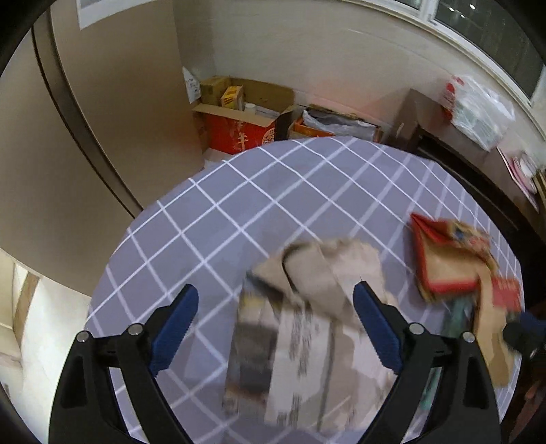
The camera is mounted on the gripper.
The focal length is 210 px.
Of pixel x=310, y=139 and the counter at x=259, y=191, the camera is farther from pixel x=310, y=139.
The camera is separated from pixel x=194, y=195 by 175 millimetres.
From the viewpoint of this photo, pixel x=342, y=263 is 150 millimetres away.
